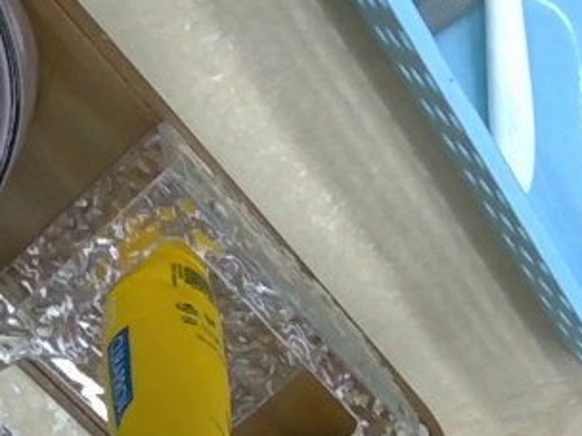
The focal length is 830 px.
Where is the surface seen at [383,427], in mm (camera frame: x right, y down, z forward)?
(25, 56, 223)

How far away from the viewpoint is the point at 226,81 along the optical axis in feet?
0.99

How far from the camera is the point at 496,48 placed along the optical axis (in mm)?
302

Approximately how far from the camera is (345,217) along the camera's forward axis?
32.3cm

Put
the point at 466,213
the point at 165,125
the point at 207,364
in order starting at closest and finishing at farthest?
the point at 207,364
the point at 165,125
the point at 466,213

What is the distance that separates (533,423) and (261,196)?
157mm

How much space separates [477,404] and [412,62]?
0.517 feet

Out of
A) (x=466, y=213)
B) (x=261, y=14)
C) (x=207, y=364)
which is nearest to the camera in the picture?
(x=207, y=364)

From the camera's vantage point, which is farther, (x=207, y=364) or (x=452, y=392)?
(x=452, y=392)

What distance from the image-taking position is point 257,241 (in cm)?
21.2

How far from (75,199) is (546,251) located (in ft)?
0.49

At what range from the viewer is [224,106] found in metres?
0.30

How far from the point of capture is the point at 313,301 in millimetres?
220

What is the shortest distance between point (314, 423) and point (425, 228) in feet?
0.41

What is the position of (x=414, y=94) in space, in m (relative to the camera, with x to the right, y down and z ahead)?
(0.042, -0.042, 0.303)

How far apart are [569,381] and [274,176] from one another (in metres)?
0.16

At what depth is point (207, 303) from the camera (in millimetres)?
196

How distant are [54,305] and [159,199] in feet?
0.12

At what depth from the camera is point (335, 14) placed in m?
0.30

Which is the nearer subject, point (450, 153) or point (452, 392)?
point (450, 153)

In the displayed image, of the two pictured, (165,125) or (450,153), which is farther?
(450,153)

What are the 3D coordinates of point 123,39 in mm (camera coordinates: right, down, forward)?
(-59, -62, 293)

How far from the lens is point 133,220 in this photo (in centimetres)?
20.0
